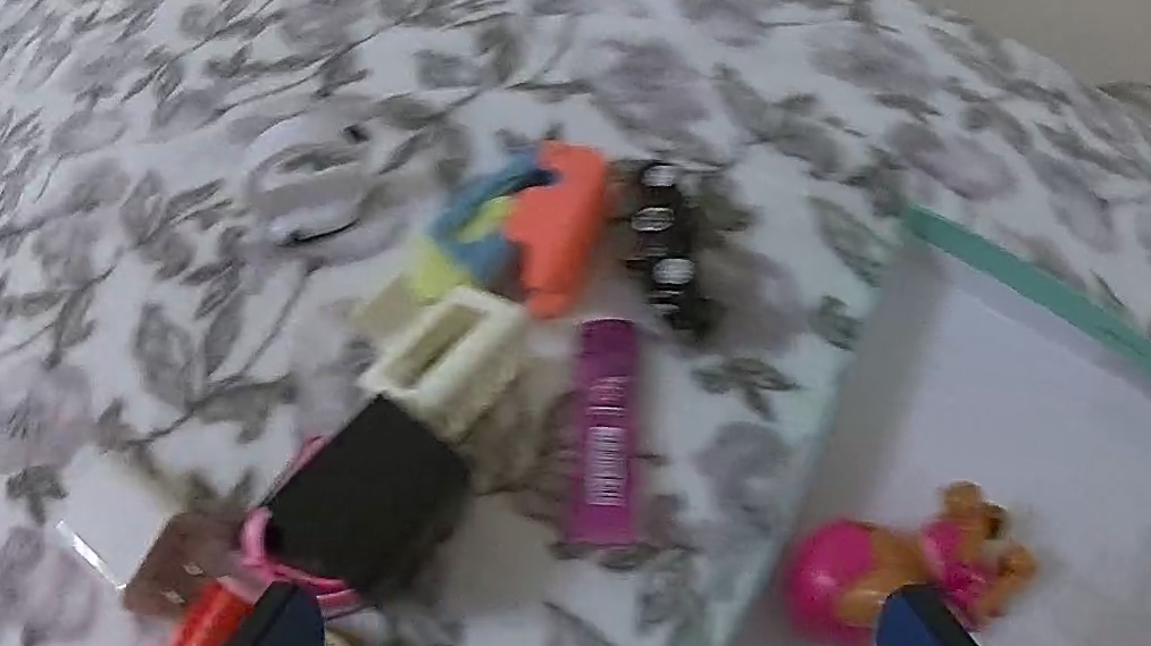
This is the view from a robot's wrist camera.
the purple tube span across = 2.5 cm
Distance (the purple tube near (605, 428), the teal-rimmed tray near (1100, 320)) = 21.1 cm
